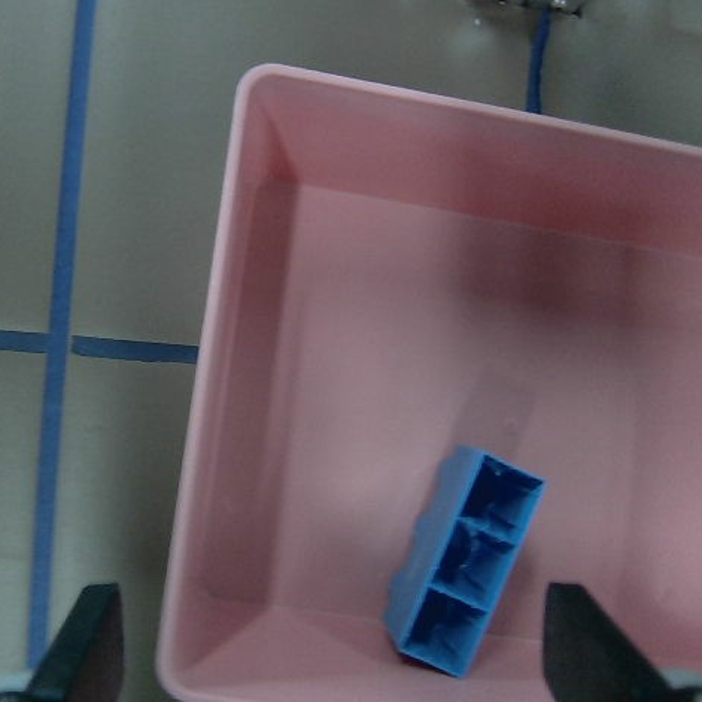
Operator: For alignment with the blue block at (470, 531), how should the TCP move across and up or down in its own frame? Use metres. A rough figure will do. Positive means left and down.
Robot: [-0.07, 0.05]
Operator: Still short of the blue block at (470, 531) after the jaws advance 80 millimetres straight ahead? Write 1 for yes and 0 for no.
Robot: 1
